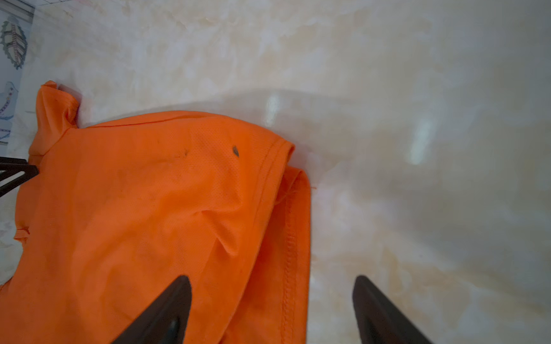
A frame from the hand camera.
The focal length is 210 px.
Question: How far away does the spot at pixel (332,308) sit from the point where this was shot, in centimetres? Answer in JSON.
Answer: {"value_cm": 13.6}

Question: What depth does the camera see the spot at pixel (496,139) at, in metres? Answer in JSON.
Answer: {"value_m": 0.108}

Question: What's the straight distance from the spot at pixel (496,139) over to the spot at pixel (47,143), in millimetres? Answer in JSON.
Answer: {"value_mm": 519}

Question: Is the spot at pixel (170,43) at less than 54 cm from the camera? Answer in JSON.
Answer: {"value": true}

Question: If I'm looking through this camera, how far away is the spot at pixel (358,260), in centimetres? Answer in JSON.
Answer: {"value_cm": 13.1}

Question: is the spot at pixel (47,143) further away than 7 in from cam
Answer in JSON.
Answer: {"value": true}

